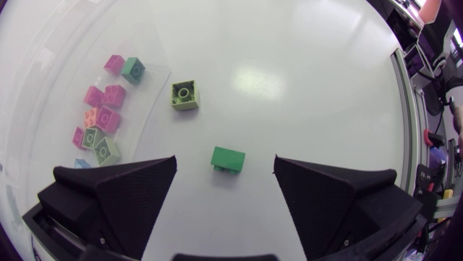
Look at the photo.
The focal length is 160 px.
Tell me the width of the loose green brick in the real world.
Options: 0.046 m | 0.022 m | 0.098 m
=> 0.022 m
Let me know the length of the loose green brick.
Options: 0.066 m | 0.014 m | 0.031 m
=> 0.031 m
